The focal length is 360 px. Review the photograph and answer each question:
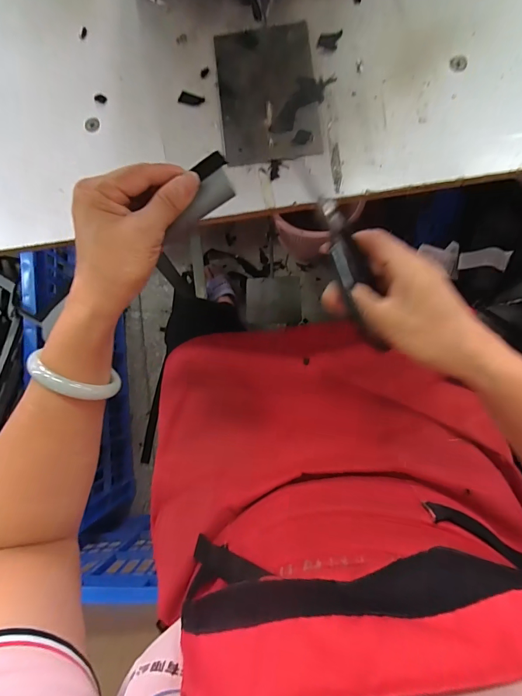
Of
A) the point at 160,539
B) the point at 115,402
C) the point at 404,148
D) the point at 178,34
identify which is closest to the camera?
the point at 404,148

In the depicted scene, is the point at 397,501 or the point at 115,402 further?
the point at 115,402

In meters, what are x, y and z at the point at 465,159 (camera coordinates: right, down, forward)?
(0.187, -0.172, 0.331)

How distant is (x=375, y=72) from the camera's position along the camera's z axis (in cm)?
34.8

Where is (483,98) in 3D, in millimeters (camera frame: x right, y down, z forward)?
(208, -234, 340)

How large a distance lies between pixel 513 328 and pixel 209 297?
2.228ft

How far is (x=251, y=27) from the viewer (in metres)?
0.365

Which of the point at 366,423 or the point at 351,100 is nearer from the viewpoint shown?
the point at 351,100

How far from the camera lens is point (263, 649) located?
8.05 inches

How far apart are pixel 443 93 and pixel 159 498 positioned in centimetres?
54.4

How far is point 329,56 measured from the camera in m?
0.352

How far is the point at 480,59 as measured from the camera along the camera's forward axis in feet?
1.124

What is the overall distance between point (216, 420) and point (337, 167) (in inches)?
12.30

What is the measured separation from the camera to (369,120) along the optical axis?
344 millimetres

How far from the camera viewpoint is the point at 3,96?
369 millimetres

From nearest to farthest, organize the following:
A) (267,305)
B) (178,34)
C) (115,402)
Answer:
(178,34), (267,305), (115,402)

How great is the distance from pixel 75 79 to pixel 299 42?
230mm

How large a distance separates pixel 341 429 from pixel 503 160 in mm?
320

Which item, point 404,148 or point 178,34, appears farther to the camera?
point 178,34

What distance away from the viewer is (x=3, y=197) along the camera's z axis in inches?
14.29

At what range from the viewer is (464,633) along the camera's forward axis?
19.6cm

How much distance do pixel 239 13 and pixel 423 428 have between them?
0.493 m

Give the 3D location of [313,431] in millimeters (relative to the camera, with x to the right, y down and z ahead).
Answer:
(66, 103, 449)
